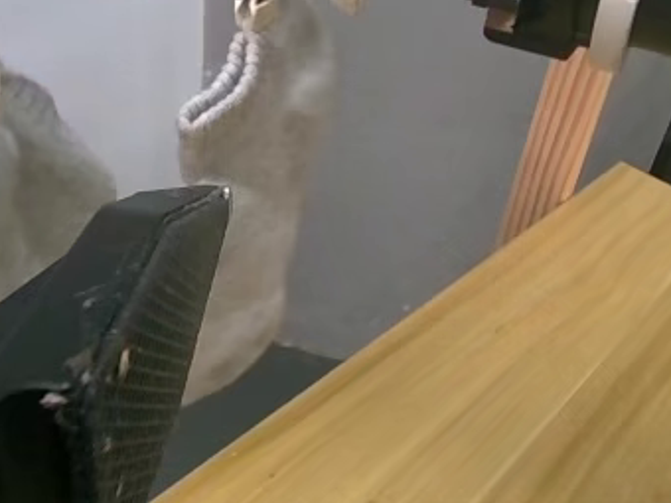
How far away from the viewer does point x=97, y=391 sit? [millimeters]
65 mm
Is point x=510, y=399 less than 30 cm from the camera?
no
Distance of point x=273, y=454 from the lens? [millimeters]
374 mm
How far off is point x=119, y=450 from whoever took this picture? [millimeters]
72 mm
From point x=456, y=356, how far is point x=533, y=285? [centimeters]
8.7 cm
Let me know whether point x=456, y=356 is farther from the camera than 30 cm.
yes
